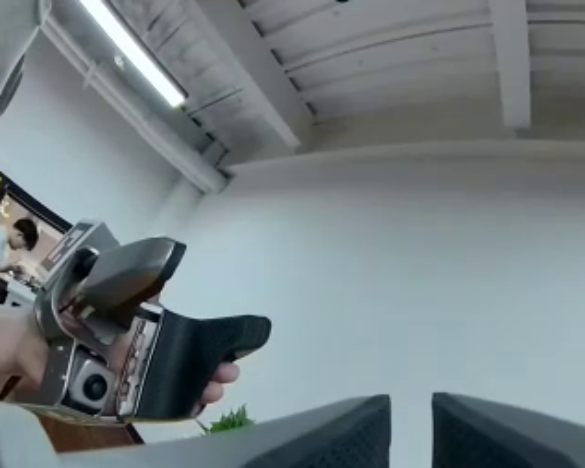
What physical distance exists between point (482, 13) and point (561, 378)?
180.3cm

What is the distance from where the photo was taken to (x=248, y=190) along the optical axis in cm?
279.8

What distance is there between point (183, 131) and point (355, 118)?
7.145 feet

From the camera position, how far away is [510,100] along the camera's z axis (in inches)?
41.48

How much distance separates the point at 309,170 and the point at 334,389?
66.66 inches

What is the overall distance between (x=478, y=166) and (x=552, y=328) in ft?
3.379

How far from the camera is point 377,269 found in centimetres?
144.3

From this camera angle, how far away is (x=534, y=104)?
114.4 centimetres

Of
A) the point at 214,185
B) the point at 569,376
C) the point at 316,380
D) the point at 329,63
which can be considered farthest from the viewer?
the point at 214,185

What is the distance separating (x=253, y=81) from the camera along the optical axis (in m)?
1.967

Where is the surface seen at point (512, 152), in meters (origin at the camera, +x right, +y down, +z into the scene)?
(1.186, -0.510, 1.212)

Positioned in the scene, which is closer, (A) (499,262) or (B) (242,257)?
(A) (499,262)

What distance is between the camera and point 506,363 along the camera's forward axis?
79.8 centimetres

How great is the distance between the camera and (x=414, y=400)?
3.217 ft

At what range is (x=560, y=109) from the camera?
3.339ft

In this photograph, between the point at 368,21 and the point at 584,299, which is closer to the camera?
the point at 584,299

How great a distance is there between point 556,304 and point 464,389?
21.42 inches

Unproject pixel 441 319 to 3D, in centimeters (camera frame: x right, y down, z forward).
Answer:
(64.4, 39.0, 107.9)

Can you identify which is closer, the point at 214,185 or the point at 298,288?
the point at 298,288

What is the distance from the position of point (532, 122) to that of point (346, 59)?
127.8 centimetres

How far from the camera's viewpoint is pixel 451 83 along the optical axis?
1.452 metres

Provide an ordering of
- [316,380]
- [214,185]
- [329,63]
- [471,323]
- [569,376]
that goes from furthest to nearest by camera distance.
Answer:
1. [214,185]
2. [329,63]
3. [316,380]
4. [471,323]
5. [569,376]

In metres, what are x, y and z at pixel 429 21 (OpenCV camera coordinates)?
(0.637, -1.219, 1.230)
